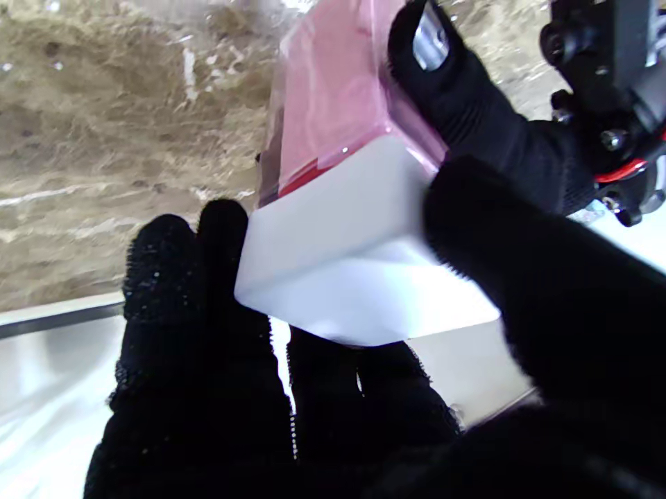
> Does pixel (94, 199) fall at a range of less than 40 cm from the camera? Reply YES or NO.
YES.
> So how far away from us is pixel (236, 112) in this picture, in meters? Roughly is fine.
About 0.29 m.
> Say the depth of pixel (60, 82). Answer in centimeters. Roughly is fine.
About 23 cm.
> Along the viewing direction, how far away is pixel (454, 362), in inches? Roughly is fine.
About 29 in.
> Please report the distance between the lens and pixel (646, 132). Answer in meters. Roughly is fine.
About 0.20 m.
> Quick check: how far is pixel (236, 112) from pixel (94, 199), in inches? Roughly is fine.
About 6 in.
